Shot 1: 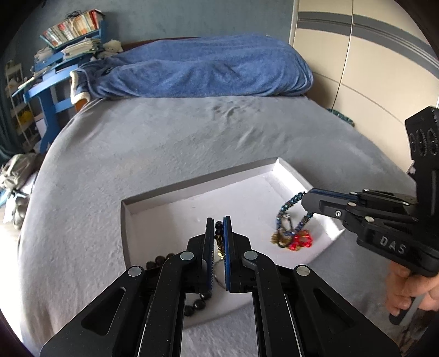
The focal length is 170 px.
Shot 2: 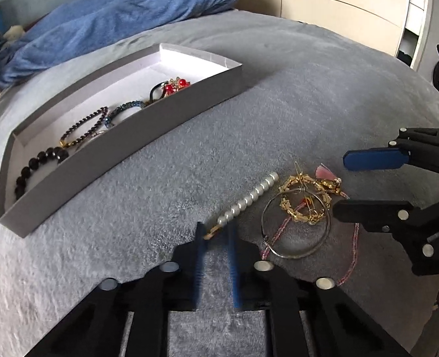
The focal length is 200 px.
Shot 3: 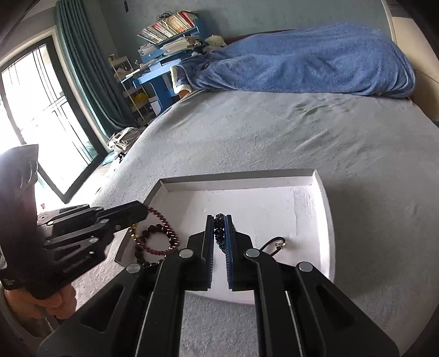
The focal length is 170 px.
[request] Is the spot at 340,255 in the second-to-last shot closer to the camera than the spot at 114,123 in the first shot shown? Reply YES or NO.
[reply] YES
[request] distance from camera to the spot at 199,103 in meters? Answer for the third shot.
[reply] 0.758
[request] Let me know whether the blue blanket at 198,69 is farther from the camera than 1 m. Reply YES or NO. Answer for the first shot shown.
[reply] NO
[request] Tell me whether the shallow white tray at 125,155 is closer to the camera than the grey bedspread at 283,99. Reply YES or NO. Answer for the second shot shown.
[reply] YES
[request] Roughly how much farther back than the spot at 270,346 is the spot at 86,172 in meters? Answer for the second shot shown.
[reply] 0.097
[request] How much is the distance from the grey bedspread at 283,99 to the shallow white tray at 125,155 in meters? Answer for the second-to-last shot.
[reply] 0.181
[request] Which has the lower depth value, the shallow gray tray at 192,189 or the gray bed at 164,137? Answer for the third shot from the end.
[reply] shallow gray tray
